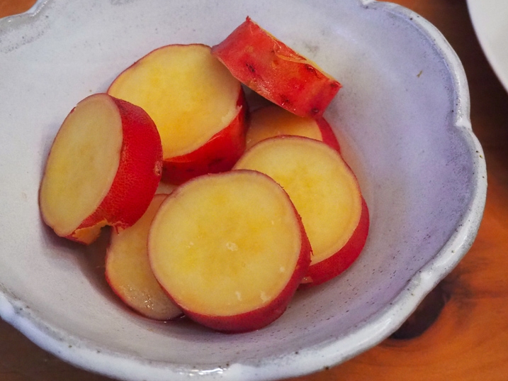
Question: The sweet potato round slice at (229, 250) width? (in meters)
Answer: Around 0.044 m

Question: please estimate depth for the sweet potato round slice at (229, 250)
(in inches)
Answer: Around 7.2 in

